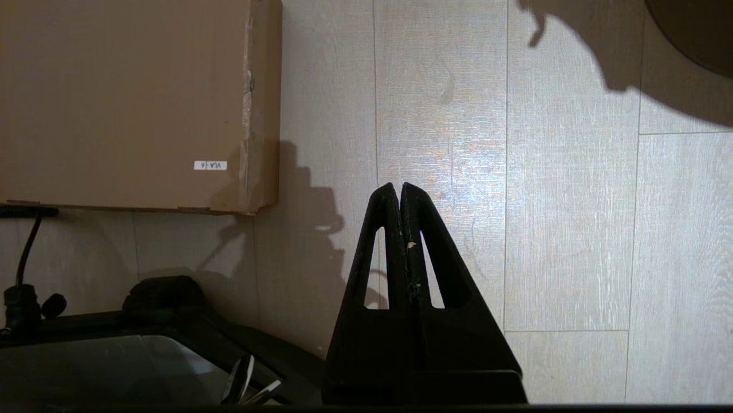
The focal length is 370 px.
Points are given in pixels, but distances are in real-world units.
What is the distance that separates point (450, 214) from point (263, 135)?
0.30 metres

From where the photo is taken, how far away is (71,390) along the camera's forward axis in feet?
1.33

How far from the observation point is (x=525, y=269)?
588 mm

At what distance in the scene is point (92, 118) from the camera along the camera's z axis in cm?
44.4

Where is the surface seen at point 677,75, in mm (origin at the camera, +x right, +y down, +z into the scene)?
(465, -200, 548)

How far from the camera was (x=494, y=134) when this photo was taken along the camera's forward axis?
56.5 cm

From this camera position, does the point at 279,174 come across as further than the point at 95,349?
Yes

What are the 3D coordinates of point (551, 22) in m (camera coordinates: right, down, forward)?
(0.272, -0.276, 0.543)

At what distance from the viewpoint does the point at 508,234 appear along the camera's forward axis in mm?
584

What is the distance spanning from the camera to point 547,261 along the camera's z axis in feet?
1.92

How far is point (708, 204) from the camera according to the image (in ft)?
1.86

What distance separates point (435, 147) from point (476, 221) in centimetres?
13.4

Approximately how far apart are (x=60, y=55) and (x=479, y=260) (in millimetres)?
631

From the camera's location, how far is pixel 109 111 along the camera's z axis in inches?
17.41

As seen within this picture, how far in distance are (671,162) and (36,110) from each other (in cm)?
88.4

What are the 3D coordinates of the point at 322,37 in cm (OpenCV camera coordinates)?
(-6.9, -25.7, 55.3)

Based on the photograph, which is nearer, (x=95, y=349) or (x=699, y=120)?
(x=95, y=349)

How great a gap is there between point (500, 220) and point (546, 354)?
0.778 feet

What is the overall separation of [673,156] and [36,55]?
2.920 feet

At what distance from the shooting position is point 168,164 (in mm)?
441
